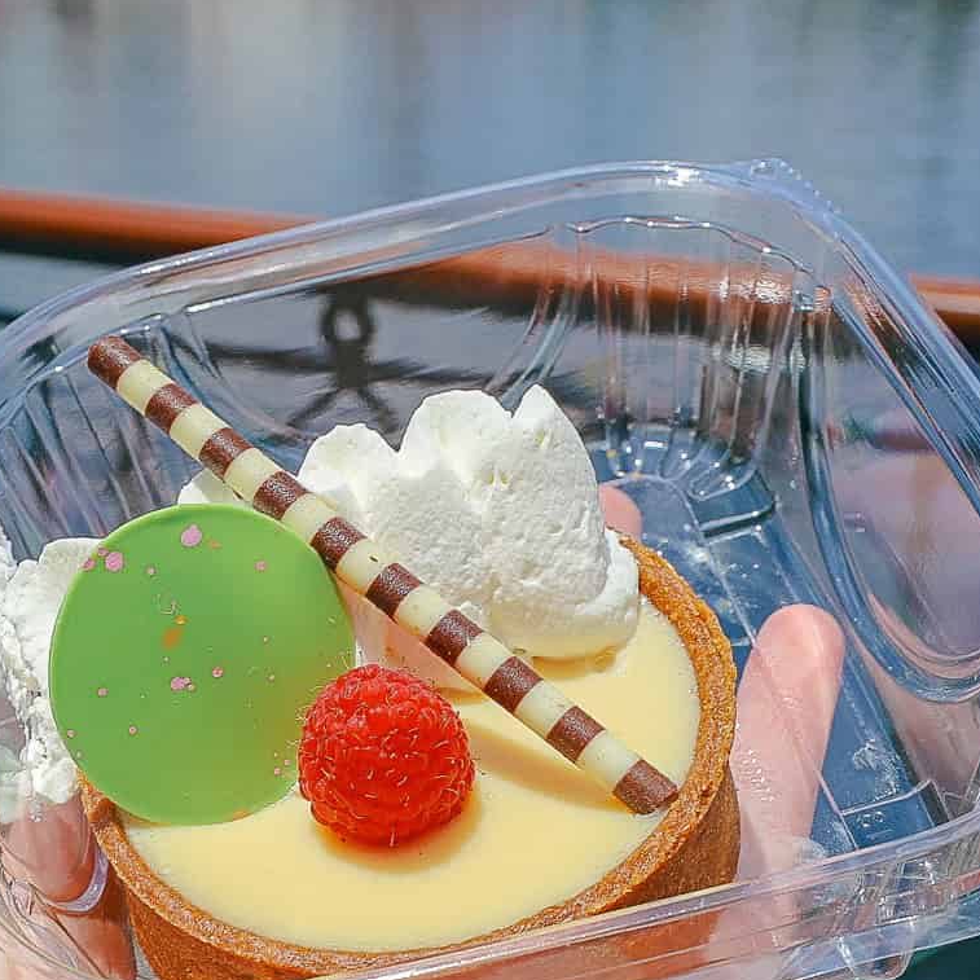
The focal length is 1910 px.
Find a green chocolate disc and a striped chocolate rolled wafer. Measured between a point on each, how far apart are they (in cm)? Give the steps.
Green chocolate disc: at (196, 662), depth ≈ 21.8 cm
Striped chocolate rolled wafer: at (383, 579), depth ≈ 22.3 cm
Gap in the image plane ≈ 2.4 cm
Depth gap = 22.3 − 21.8 = 0.5 cm
Total distance = √(gap in the image plane² + depth gap²) = √(2.4² + 0.5²) = 2.5 cm
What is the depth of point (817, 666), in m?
0.241
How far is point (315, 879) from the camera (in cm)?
21.5
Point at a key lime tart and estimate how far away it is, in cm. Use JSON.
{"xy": [365, 694], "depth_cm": 20.9}
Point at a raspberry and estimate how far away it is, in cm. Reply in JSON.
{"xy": [383, 757], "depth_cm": 20.6}
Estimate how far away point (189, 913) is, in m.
0.212
